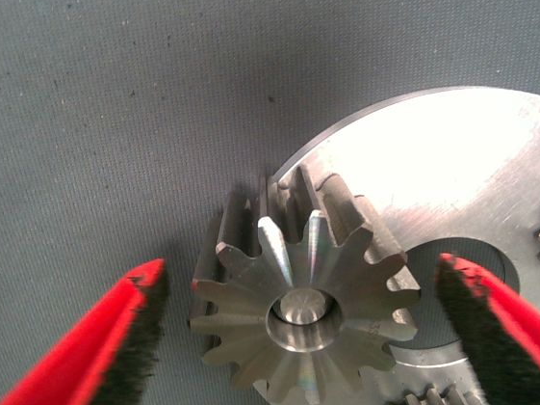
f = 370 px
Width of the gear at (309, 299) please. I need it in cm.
roughly 4.7 centimeters

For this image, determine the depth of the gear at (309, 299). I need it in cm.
8.5 centimeters from the camera.

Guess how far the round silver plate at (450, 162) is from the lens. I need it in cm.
10.0 centimeters or so.

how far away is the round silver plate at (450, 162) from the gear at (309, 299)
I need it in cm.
Straight line: 5.3 centimeters.

